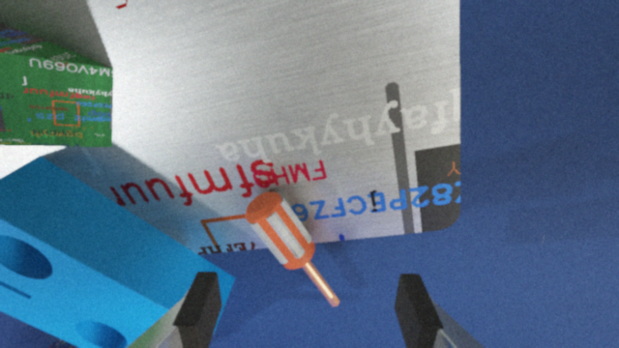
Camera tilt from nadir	34 degrees
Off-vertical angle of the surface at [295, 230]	23 degrees
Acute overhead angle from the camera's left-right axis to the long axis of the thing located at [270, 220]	61 degrees
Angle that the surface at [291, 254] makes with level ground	7 degrees
